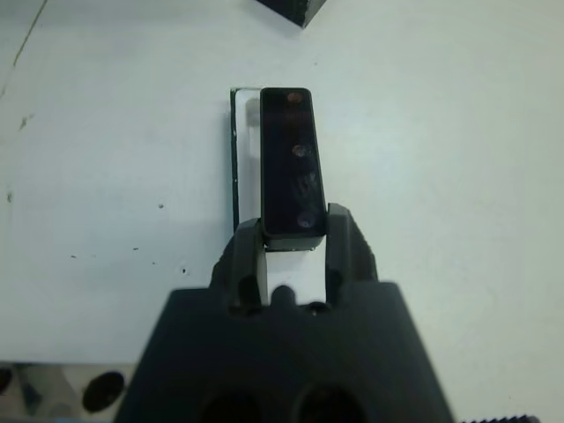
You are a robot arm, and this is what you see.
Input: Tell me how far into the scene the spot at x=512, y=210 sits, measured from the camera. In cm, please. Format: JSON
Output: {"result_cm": 19.8}
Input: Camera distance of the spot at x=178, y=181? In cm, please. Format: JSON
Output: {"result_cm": 16.6}
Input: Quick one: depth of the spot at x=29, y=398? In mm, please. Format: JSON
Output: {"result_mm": 136}
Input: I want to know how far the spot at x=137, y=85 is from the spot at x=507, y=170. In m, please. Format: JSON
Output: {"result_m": 0.277}
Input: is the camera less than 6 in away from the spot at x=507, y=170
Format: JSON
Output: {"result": false}
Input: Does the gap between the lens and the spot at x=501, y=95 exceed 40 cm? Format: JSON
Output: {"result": false}
